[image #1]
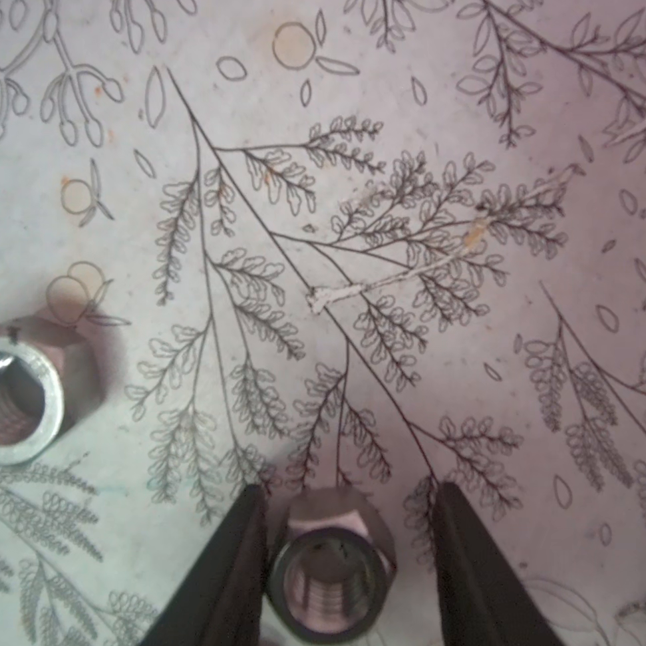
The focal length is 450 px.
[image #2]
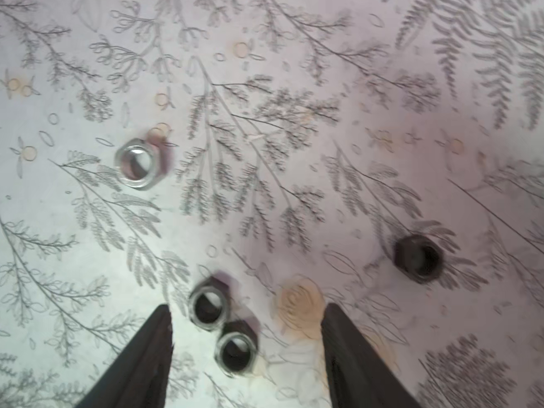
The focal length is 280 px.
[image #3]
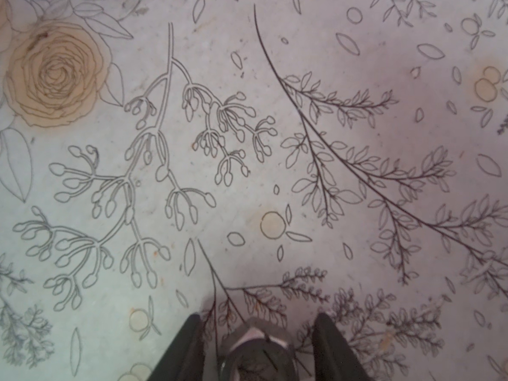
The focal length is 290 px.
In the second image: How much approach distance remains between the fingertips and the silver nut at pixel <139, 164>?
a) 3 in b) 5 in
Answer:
a
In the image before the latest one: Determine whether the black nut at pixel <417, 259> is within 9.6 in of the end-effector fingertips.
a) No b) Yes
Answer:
b
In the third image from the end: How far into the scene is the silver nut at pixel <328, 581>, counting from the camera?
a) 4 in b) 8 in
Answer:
a
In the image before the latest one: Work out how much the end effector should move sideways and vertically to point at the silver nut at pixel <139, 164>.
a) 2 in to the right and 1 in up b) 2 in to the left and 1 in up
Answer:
b
